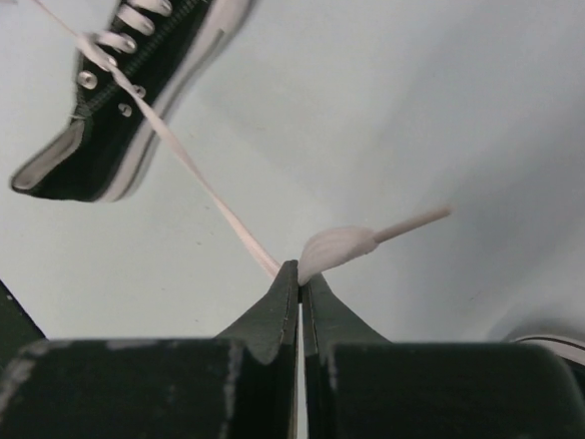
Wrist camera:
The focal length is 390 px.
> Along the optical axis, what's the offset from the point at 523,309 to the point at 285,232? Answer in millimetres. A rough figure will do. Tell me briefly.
56 millimetres farther.
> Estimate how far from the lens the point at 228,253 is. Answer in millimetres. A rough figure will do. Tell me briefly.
Roughly 296 millimetres.
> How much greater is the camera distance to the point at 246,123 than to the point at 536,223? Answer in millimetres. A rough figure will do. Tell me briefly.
That's about 69 millimetres.
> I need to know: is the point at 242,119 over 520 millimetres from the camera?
No.
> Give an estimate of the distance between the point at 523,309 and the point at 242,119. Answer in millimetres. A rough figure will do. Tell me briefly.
Just about 221 millimetres.
